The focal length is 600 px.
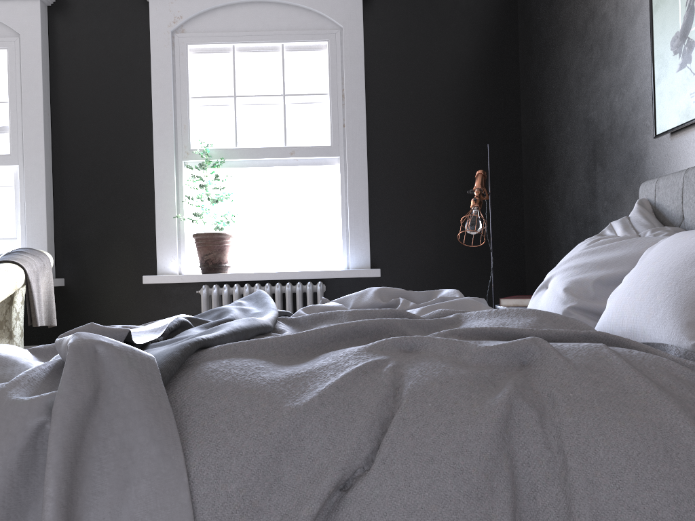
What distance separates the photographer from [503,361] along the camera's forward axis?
1417 mm

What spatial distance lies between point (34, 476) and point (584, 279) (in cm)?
199

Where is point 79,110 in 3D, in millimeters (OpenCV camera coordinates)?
(-2365, -1434, 5315)

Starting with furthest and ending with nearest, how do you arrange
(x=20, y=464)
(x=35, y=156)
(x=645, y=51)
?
(x=35, y=156), (x=645, y=51), (x=20, y=464)

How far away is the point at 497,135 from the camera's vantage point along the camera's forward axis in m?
5.37

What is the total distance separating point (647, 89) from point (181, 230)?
369cm

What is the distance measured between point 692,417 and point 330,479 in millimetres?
731

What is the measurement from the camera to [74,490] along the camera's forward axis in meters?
1.07

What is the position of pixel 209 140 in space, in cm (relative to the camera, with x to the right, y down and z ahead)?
(-120, -115, 525)

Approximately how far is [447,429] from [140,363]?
65cm

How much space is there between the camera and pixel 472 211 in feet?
12.9

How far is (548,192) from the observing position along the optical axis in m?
4.73

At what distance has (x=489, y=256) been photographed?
5.37m

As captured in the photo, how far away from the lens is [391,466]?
1172 millimetres

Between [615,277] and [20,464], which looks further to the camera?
[615,277]

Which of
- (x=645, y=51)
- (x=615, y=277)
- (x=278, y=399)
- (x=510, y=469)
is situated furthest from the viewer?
(x=645, y=51)

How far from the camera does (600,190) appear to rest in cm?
381

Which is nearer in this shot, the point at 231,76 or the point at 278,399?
the point at 278,399

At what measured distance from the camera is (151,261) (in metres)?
5.32

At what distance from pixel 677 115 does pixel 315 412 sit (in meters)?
2.50

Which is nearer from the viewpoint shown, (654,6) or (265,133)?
(654,6)

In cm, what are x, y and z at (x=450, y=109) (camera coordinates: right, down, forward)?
(92, -145, 536)

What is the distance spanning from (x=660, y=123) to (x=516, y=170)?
2390 millimetres
